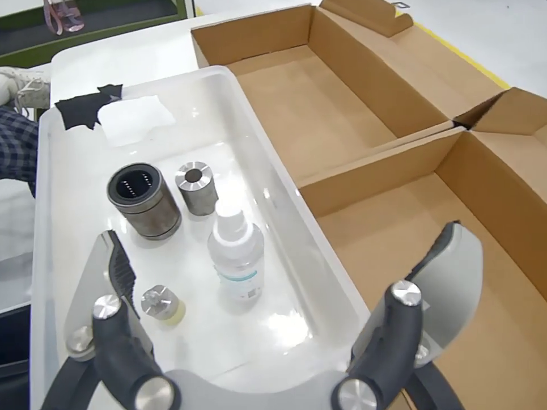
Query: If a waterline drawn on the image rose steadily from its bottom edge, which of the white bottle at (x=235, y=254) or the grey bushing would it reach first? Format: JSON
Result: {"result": "the white bottle"}
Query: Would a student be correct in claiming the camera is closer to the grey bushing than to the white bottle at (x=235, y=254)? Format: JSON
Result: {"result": "no"}
